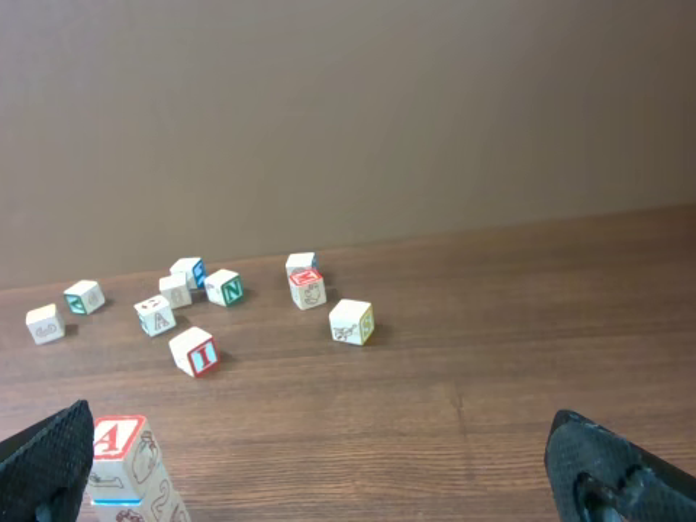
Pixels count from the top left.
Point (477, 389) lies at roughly 37 cm from the camera.
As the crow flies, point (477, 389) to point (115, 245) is 52 cm.
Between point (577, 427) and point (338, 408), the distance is 30 cm.
